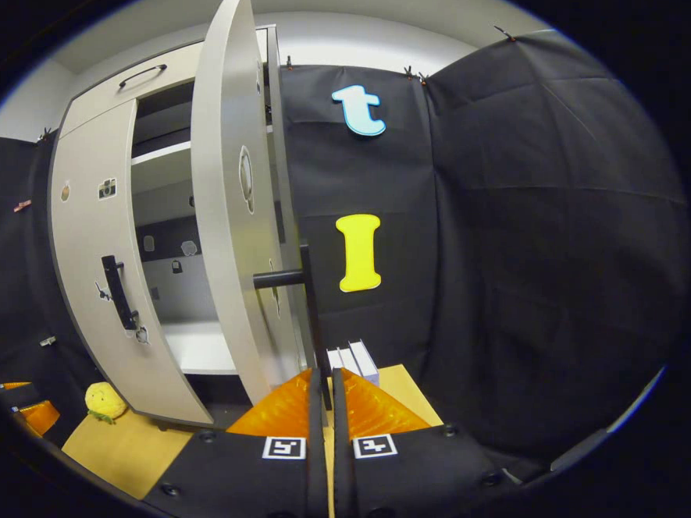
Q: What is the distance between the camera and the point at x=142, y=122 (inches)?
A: 15.1 in.
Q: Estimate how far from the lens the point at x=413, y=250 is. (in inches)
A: 38.2 in.
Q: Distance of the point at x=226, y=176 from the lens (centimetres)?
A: 10.9 cm.
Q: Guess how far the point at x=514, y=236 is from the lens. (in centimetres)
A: 72.8 cm.
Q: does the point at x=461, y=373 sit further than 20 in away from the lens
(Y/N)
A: Y.
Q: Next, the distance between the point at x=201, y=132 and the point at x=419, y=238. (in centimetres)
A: 95.0 cm.
